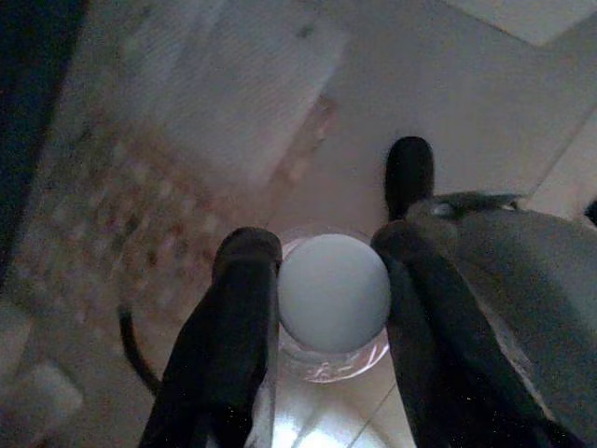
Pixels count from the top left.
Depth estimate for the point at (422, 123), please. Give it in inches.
22.4in.
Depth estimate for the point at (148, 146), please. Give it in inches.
24.8in.
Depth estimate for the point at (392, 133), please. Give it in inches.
22.7in.
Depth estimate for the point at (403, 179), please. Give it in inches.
22.2in.
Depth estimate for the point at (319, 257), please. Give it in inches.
3.5in.
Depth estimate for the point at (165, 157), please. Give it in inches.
24.8in.
